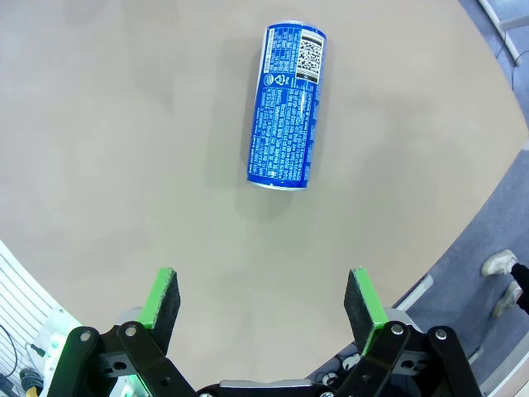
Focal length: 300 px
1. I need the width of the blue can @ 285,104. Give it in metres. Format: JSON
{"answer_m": 0.049}
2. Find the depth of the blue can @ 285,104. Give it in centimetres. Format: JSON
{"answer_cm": 21.7}
